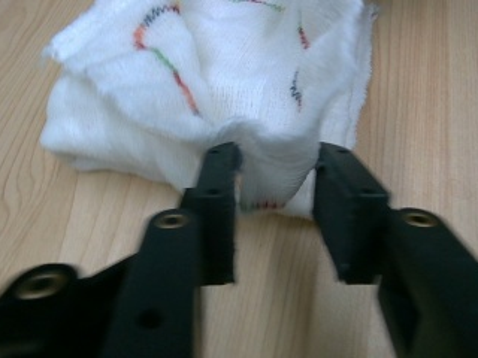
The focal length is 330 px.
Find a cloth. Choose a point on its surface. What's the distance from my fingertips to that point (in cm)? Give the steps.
Where the fingertips would meet: pixel (282, 184), depth ≈ 11.2 cm
Cloth: pixel (193, 75), depth ≈ 12.6 cm
Ahead = object depth − fingertip depth = 12.6 − 11.2 = 1.4 cm
Right of the fingertips ≈ -3.3 cm
Down from the fingertips ≈ -4.2 cm
Straight-line distance = √(ahead² + right² + down²) = √(1.4² + (-3.3)² + (-4.2)²) = 5.5 cm
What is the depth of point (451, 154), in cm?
13.8
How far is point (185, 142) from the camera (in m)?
0.108
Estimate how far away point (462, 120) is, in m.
0.144
